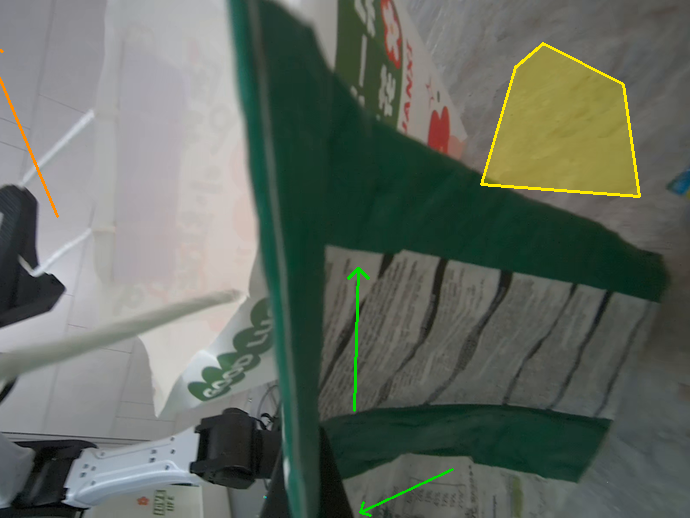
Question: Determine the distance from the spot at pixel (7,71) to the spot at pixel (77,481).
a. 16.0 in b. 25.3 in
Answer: b

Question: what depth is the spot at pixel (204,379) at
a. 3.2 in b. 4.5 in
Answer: b

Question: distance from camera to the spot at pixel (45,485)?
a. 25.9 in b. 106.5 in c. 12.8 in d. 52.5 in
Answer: c

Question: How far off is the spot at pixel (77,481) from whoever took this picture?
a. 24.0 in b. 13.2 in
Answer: b

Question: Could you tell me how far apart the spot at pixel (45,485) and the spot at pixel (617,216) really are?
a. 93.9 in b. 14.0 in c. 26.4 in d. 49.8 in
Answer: c

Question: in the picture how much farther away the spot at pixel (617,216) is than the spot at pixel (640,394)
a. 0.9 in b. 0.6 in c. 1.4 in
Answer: c

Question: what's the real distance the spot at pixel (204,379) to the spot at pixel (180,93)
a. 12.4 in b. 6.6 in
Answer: b

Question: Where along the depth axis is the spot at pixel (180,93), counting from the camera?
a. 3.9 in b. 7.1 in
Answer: b

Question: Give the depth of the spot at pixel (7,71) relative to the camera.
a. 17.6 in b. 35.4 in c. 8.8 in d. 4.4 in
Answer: a

